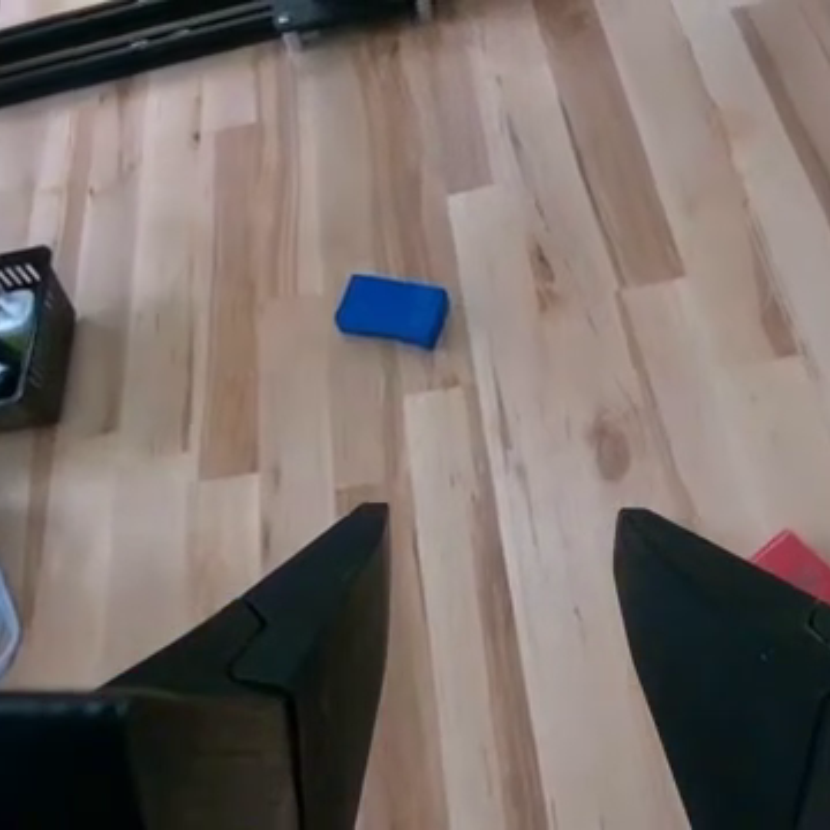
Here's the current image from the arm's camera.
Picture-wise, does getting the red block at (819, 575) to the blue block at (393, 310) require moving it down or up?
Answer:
Up.
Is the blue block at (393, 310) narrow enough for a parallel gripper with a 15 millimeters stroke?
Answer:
No.
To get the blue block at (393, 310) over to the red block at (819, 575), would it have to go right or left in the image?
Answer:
Right.
